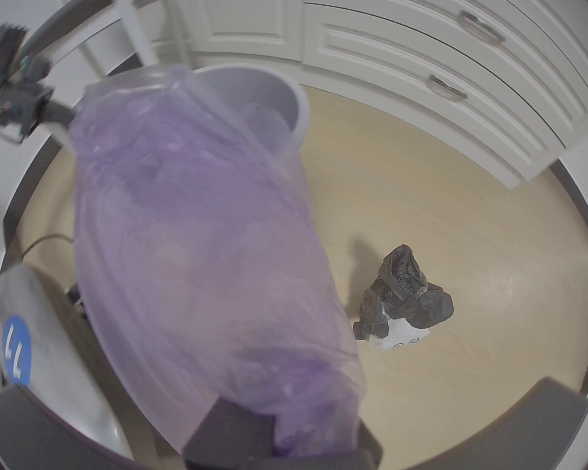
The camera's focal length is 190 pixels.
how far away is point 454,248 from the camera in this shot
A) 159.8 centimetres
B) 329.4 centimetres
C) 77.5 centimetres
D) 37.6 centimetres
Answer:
D
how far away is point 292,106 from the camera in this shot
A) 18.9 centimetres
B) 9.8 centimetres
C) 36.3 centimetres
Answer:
A
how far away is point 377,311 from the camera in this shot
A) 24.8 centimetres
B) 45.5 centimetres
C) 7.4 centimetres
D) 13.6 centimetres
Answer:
A
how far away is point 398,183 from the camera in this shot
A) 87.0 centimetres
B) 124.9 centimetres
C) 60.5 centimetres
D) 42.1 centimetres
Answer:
D
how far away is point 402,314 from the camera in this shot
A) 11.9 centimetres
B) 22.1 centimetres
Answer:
B
